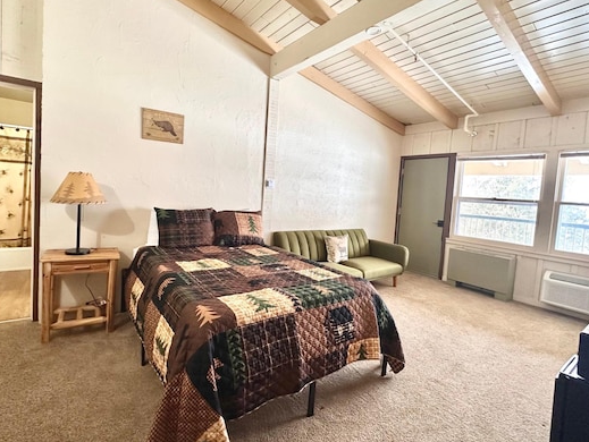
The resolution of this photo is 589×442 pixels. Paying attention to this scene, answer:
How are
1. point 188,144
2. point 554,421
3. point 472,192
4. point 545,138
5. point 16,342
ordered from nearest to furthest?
point 554,421, point 16,342, point 188,144, point 545,138, point 472,192

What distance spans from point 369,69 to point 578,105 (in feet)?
7.91

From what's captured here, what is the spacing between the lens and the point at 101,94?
2767 millimetres

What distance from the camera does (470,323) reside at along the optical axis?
343 centimetres

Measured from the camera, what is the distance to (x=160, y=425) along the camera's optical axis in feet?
4.47

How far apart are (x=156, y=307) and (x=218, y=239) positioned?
1316mm

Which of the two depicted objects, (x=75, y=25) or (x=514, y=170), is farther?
(x=514, y=170)

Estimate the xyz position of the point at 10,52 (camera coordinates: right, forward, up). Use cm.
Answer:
(-233, 242, 139)

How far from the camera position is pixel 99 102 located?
2.76 metres

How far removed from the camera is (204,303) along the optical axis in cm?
162

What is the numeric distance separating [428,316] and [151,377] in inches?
109

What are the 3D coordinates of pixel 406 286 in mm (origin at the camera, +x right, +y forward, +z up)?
(1569, 4600, -909)

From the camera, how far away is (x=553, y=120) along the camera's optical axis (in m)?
3.98

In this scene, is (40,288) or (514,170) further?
(514,170)

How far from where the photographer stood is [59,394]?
1.84m

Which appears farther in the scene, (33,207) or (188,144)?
(188,144)

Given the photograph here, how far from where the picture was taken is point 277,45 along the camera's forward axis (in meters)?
3.76

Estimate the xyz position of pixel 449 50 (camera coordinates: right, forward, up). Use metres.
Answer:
(1.64, 3.38, 1.82)

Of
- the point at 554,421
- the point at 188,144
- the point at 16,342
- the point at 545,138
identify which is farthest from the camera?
the point at 545,138

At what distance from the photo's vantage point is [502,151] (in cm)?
439

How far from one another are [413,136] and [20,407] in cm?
564

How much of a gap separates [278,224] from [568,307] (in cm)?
347

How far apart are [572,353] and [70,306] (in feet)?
14.6
